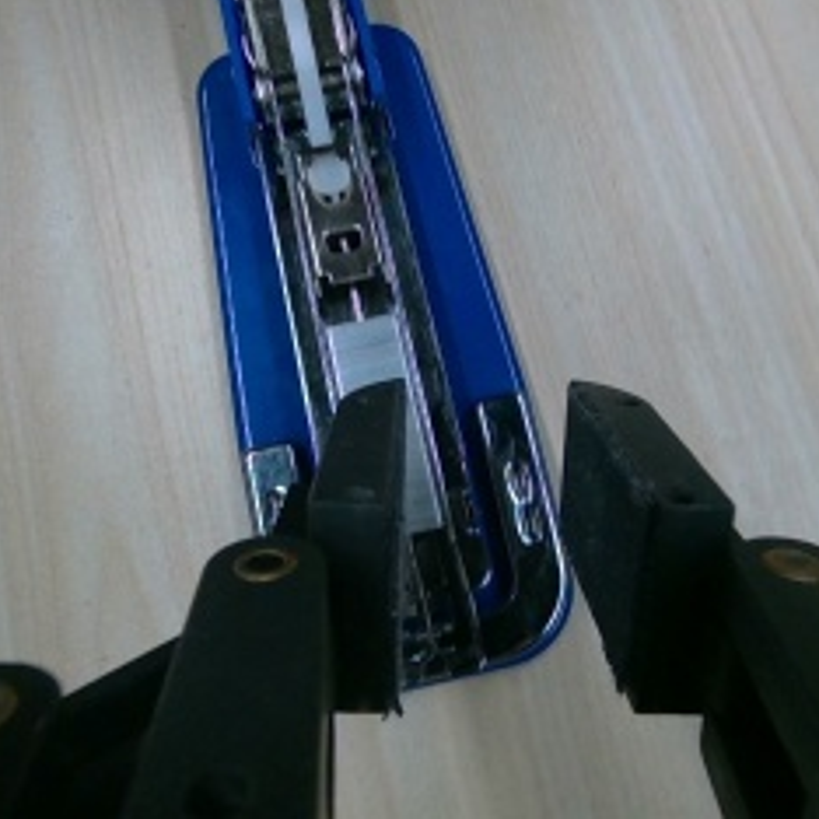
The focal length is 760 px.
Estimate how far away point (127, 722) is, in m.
0.062
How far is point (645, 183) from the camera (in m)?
0.166
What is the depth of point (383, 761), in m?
0.146
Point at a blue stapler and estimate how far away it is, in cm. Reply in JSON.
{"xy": [355, 274], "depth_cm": 12.9}
